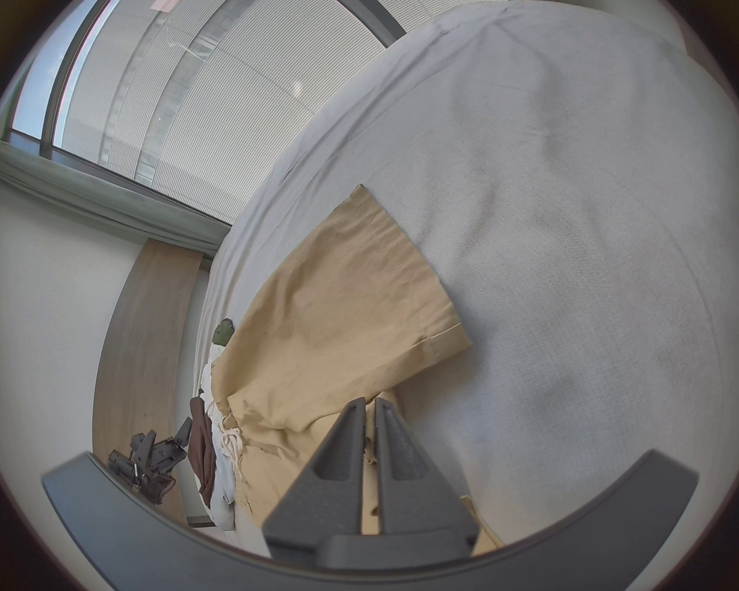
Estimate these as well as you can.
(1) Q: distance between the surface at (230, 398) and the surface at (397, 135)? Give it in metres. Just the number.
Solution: 0.459
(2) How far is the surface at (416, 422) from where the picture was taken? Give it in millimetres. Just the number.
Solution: 126
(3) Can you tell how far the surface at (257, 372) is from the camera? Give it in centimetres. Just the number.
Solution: 26.9
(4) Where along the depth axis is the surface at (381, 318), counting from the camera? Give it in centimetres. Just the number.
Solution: 16.0
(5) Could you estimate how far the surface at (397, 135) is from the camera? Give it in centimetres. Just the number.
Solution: 23.3
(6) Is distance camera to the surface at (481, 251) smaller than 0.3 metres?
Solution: Yes.
